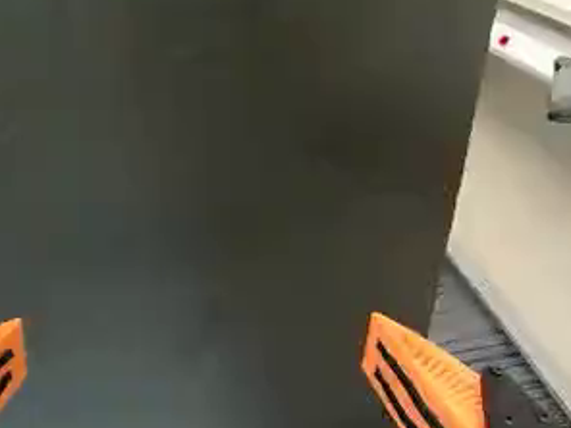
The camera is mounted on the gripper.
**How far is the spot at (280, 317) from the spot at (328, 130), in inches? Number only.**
5.8

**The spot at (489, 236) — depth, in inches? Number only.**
49.7

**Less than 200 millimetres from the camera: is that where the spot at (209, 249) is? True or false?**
false

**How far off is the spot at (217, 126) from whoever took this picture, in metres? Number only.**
0.237

